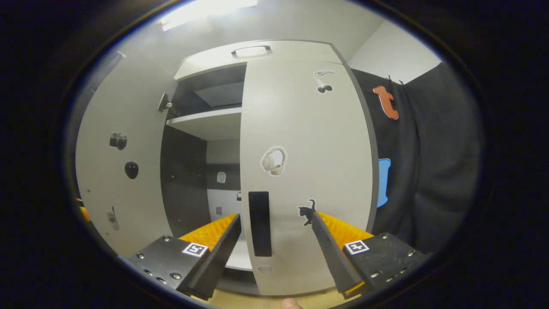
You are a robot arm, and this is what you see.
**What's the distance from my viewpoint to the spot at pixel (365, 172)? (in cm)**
Roughly 22.5 cm from the viewpoint.

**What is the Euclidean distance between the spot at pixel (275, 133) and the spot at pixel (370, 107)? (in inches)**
Somewhere around 27.2 in.

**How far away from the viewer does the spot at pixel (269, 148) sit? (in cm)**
That's 23.1 cm.

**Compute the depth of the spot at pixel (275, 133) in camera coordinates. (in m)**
The depth is 0.235 m.

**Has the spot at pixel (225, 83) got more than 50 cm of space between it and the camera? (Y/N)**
N.

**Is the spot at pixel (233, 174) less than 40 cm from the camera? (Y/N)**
N.

